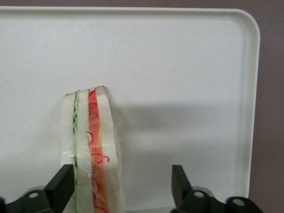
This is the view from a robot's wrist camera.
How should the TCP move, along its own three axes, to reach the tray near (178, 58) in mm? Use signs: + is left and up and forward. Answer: [-60, 96, 89]
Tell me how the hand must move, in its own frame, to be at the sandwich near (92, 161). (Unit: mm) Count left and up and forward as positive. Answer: [24, 11, -7]
